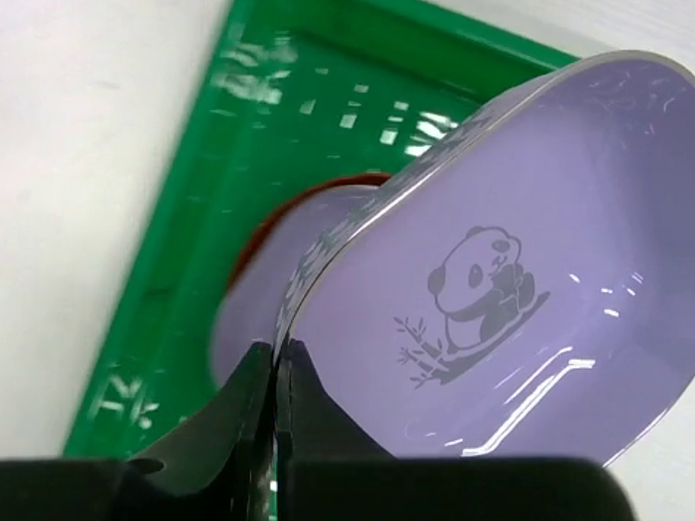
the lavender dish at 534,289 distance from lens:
19.2 centimeters
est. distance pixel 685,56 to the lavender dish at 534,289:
23.0 centimeters
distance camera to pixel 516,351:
19.6 centimeters
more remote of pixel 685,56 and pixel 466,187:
pixel 685,56
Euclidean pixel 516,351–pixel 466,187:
6.0 centimeters
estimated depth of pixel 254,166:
34.1 centimeters
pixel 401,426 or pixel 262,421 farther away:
pixel 401,426
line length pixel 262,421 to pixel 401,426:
10.3 centimeters
